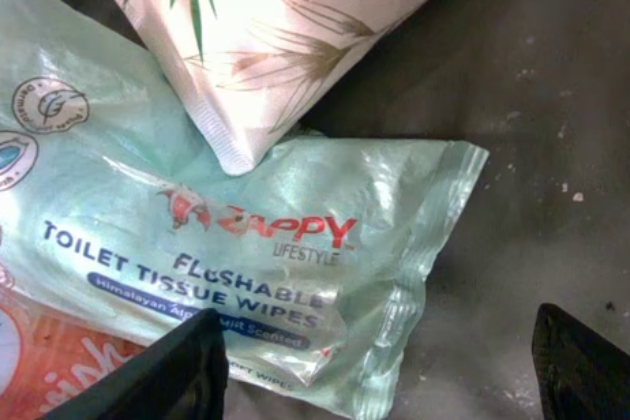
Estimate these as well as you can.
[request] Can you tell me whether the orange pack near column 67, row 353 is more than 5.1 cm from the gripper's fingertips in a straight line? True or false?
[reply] True.
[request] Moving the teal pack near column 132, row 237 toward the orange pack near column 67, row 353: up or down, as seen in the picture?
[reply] Down.
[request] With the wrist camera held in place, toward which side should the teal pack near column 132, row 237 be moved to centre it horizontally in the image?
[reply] Right.
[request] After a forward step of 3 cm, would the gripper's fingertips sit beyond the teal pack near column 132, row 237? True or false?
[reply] True.
